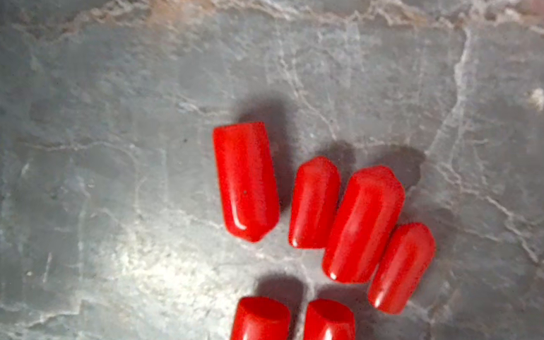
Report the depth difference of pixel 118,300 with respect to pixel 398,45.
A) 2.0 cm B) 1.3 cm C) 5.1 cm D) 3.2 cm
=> D) 3.2 cm
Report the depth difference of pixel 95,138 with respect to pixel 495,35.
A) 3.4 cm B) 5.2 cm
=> A) 3.4 cm
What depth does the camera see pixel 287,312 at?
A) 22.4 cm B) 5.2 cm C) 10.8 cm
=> C) 10.8 cm
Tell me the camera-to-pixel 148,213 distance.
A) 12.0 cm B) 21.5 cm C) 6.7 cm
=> A) 12.0 cm
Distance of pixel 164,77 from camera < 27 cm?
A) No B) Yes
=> B) Yes
